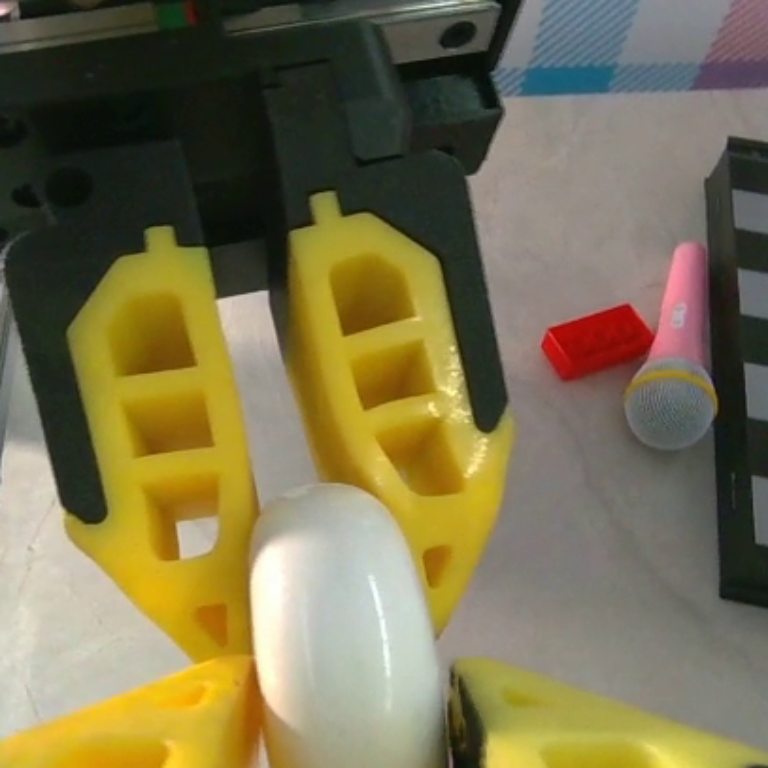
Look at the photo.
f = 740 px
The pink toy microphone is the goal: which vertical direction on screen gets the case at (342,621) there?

Up

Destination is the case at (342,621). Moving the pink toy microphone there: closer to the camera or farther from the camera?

Closer

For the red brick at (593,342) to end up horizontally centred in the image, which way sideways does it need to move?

Left

